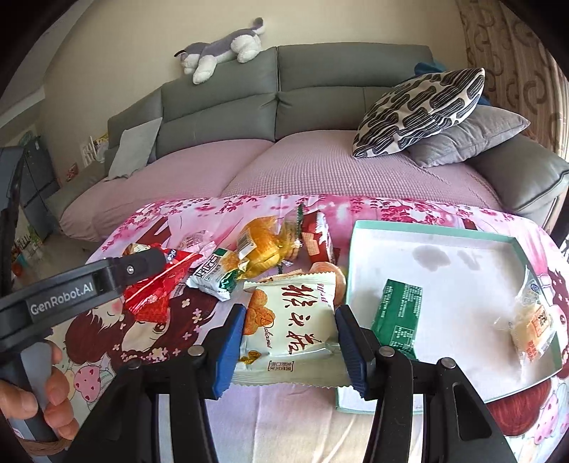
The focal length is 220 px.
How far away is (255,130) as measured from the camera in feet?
2.925

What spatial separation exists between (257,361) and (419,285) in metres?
0.212

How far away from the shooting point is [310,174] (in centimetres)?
47.0

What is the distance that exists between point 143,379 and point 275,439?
14.3 cm

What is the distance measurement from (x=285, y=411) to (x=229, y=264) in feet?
0.597

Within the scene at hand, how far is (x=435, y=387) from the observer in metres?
0.055

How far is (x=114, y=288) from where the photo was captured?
0.074 m

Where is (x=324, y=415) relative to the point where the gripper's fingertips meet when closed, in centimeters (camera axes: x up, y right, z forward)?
(-10.3, 2.9, 1.7)

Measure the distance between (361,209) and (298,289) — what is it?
257 mm

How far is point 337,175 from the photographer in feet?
1.479

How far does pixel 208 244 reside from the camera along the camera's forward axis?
25.6 centimetres

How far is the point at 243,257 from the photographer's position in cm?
23.9

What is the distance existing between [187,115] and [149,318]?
3.848ft

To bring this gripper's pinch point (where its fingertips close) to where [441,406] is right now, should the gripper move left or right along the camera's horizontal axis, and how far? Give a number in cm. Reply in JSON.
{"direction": "right", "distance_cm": 5.0}

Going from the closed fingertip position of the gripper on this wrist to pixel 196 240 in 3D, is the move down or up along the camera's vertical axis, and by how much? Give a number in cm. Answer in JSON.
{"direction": "up", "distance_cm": 5.1}

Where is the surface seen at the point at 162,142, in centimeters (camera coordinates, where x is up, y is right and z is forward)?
(63.8, -73.7, 101.4)

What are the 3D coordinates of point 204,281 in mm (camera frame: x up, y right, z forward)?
(-36, -102, 252)

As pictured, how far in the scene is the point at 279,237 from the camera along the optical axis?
0.255 meters

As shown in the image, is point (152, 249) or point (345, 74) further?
point (345, 74)

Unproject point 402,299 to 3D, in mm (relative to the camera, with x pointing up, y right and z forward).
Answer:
(-46, 110, 187)

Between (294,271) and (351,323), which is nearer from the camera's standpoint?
(351,323)

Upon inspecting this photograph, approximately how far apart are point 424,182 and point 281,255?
14.23 inches

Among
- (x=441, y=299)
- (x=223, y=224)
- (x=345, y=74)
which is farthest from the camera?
(x=345, y=74)

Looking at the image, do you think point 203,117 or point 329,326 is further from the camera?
point 203,117

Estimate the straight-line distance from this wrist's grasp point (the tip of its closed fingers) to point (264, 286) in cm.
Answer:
2.2

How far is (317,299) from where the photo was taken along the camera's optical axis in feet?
0.416

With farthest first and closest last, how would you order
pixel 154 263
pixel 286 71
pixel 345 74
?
pixel 286 71 → pixel 345 74 → pixel 154 263
